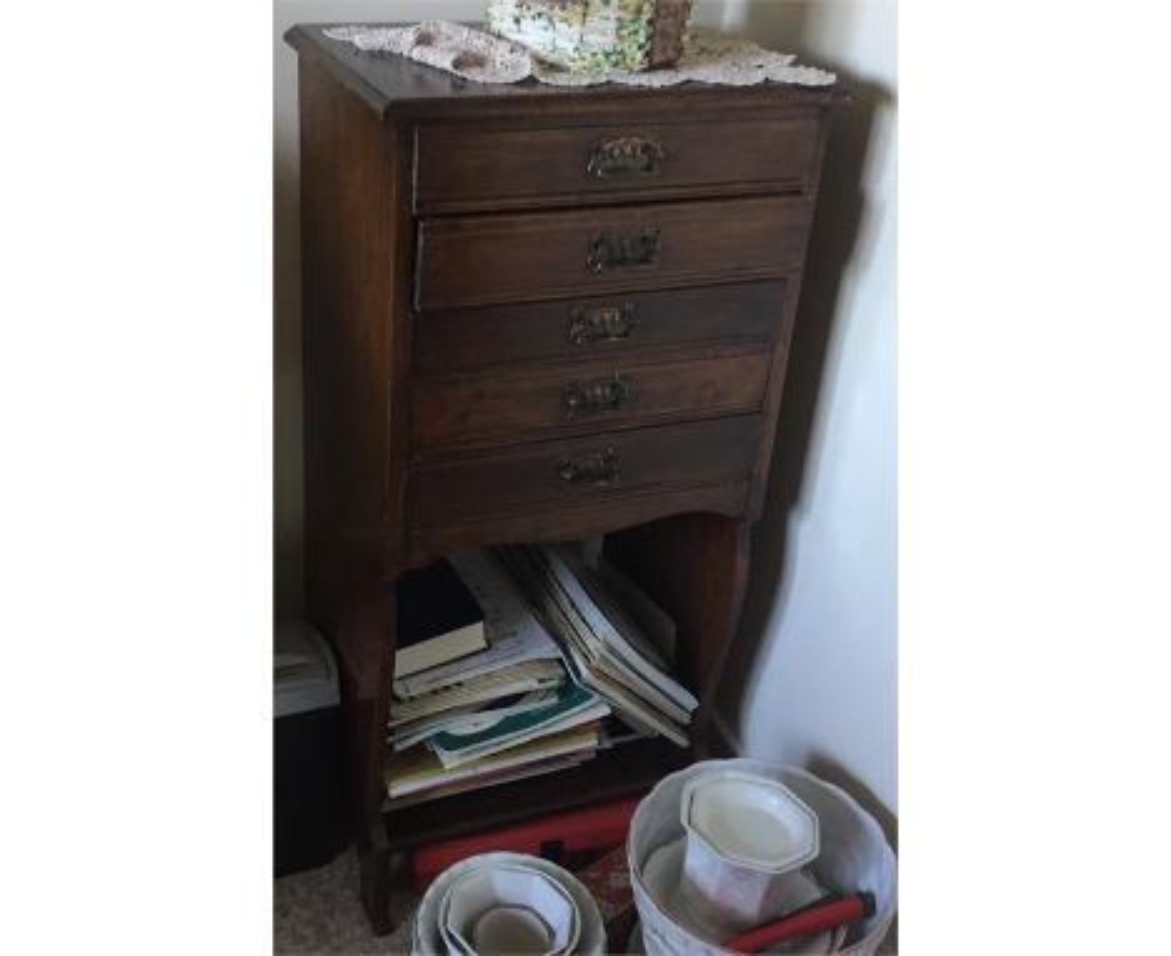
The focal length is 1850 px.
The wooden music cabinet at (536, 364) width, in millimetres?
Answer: 454
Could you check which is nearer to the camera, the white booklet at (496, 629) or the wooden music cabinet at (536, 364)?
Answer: wooden music cabinet
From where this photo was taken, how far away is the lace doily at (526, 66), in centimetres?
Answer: 167.6
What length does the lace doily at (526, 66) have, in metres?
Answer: 0.475
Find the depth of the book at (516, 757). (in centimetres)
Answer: 202.2
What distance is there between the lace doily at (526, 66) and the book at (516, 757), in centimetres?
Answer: 76.2
